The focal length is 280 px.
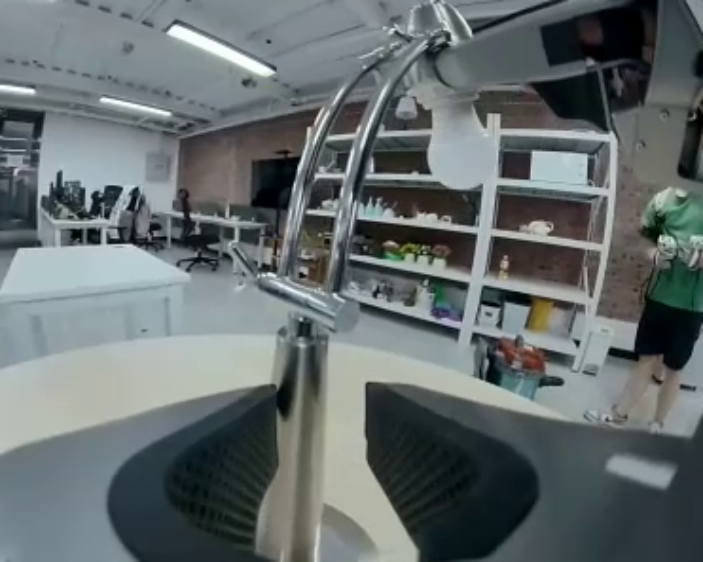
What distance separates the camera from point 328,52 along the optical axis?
8.699 ft

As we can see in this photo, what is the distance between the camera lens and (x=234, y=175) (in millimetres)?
4709

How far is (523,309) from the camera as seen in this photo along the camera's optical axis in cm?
227.5

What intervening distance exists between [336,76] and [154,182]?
425.0 centimetres

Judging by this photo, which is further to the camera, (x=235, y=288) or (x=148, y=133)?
(x=148, y=133)

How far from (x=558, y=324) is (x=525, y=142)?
173.1cm

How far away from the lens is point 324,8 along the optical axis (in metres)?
1.889

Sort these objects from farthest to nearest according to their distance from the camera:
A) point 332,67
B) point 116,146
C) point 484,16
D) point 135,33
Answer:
point 116,146, point 332,67, point 135,33, point 484,16

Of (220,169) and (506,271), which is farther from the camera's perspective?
(220,169)

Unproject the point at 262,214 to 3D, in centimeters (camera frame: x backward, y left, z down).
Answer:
(-428.3, 140.7, -104.6)

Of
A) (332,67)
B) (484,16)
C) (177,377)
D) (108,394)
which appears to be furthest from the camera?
(332,67)

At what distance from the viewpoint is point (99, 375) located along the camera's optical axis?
346 mm

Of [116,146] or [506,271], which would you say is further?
[116,146]

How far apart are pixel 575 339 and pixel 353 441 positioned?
3083mm

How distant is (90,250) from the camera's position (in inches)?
41.15

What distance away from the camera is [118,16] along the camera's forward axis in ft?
4.955

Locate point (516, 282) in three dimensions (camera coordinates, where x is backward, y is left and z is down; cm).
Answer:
(-232.2, -141.8, 3.7)

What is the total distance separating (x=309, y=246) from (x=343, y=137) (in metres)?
1.330

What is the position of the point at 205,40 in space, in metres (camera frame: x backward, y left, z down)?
(-1.812, 1.259, -2.133)

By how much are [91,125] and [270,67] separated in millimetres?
4197

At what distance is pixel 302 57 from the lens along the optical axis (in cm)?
268.3

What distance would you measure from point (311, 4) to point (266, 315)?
2927 mm

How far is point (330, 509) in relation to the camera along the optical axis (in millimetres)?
242
